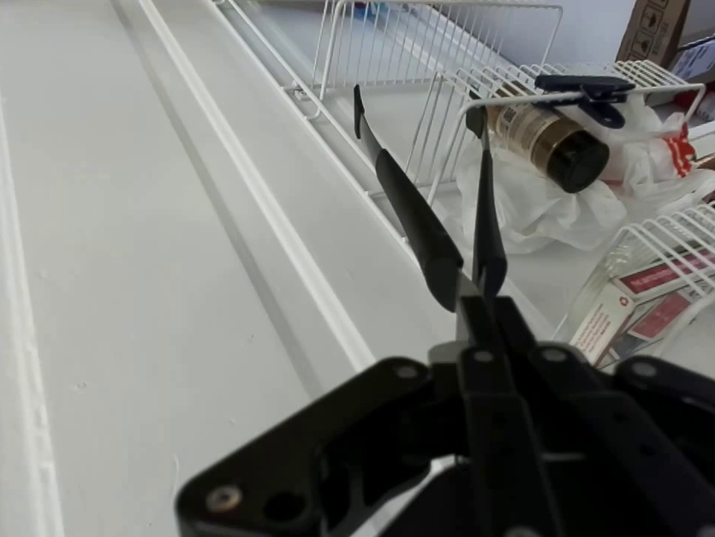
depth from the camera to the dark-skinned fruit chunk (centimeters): Not in view
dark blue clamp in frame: Yes
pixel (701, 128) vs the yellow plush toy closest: No yellow plush toy visible
